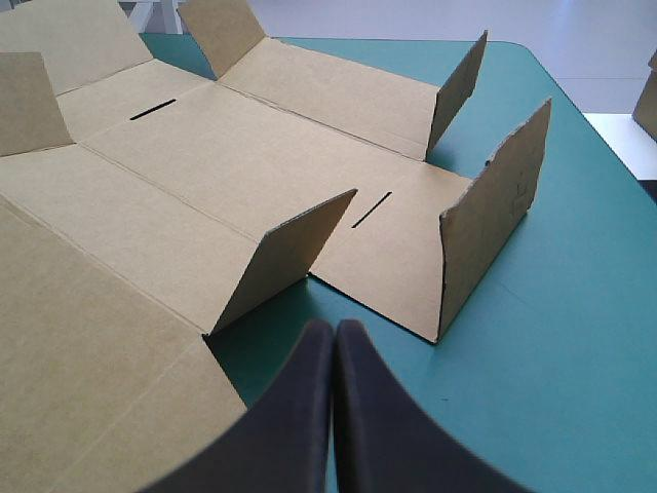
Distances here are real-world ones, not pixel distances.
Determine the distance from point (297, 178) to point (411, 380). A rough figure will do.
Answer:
Approx. 22 centimeters
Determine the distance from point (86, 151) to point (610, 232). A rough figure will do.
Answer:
Approx. 47 centimeters
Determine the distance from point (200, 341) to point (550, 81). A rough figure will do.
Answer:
Approx. 55 centimeters
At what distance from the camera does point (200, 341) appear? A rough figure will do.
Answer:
Approx. 32 centimeters
